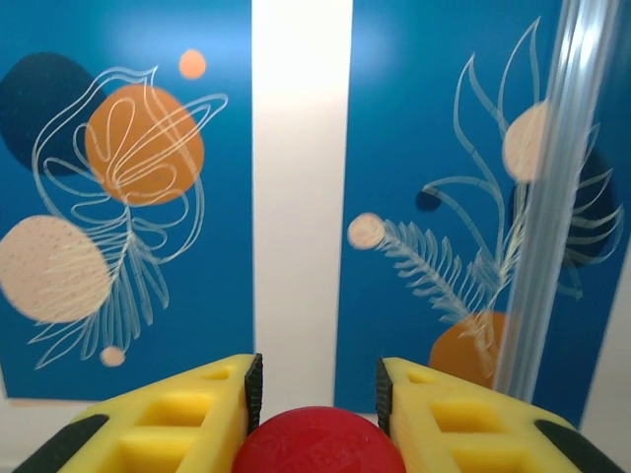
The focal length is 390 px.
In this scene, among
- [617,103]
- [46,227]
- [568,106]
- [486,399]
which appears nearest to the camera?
[486,399]

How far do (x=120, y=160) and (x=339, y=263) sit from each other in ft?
1.09

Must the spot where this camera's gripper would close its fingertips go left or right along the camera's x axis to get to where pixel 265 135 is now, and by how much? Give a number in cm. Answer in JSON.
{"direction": "left", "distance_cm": 6.4}

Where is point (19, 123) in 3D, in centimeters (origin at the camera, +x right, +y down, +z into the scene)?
(-39.4, -15.1, 51.4)

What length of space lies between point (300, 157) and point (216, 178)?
11.8 cm

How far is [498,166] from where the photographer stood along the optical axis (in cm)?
51.3

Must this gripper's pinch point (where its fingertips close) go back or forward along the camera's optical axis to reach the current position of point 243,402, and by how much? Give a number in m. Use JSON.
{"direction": "back", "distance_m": 0.019}

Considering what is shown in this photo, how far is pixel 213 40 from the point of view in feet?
1.58

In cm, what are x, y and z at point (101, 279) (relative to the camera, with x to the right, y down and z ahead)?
(-31.4, 6.3, 57.0)

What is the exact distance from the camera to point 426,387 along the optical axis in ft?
0.24

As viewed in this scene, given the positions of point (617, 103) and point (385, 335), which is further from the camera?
point (385, 335)

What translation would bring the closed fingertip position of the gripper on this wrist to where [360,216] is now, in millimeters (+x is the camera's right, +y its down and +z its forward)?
(63, -62, 441)

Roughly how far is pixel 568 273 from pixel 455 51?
1.030 feet

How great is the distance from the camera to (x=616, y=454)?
0.41 m

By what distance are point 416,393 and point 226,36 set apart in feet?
1.67

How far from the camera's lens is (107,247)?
21.89 inches

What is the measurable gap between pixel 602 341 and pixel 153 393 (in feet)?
1.66

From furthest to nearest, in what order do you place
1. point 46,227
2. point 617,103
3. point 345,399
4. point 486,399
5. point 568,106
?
point 345,399, point 46,227, point 568,106, point 617,103, point 486,399

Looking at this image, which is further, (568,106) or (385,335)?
(385,335)

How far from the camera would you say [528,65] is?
48.0 cm

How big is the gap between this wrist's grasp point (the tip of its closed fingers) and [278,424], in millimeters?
22

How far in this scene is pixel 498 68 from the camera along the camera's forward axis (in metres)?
0.48

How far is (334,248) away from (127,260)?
301 millimetres

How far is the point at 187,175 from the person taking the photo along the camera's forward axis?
52.6 centimetres

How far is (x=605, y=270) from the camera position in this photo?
16.73 inches

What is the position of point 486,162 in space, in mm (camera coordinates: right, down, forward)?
(230, -99, 512)
